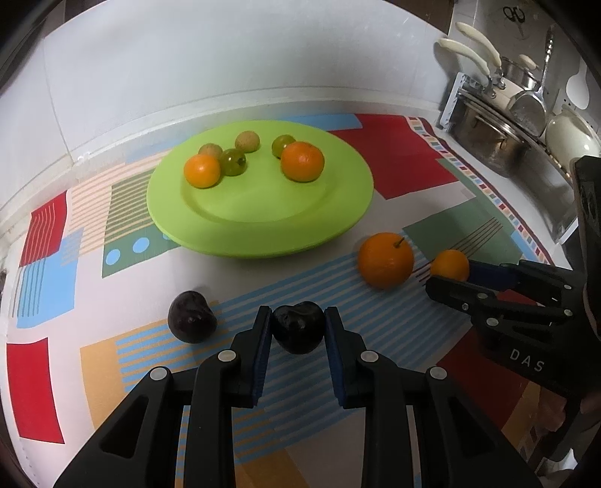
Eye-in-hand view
The range from the camera to the surface at (431,119) is 40.3 cm.
Of the two, the surface at (352,392) and the surface at (354,104), the one nearest the camera is the surface at (352,392).
From the look of it, the surface at (388,308) is 15.0 cm from the camera.
